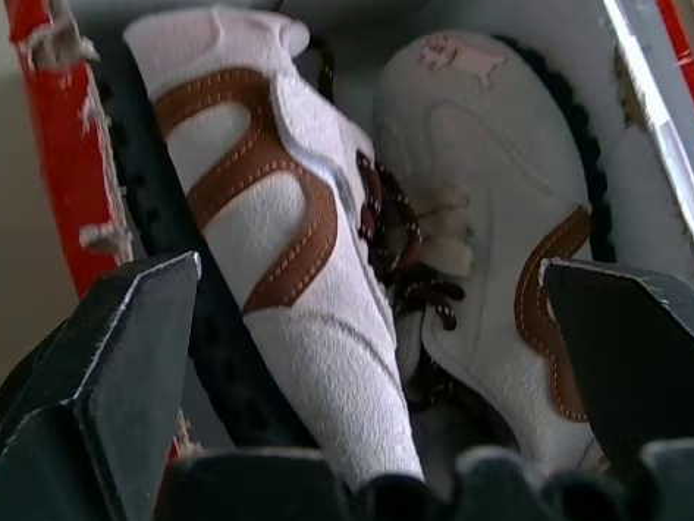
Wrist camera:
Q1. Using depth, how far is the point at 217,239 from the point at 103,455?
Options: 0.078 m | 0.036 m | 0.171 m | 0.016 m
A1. 0.078 m

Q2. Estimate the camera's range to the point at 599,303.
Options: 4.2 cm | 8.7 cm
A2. 8.7 cm

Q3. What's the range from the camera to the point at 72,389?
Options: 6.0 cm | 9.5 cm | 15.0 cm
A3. 6.0 cm

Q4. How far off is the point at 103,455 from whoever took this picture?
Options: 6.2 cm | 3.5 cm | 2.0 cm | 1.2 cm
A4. 6.2 cm

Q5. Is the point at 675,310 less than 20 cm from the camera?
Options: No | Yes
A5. Yes

